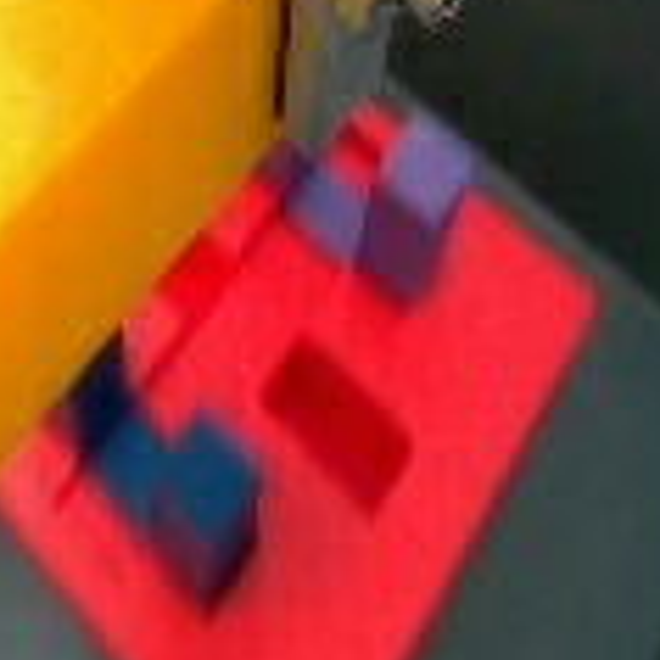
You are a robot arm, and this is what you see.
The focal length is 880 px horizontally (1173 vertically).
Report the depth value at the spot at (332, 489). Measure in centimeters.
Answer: 37.6
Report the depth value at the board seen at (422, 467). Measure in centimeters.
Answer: 38.6
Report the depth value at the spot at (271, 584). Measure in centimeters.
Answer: 35.9
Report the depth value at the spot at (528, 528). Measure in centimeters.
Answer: 44.3
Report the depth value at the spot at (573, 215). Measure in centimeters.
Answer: 49.9
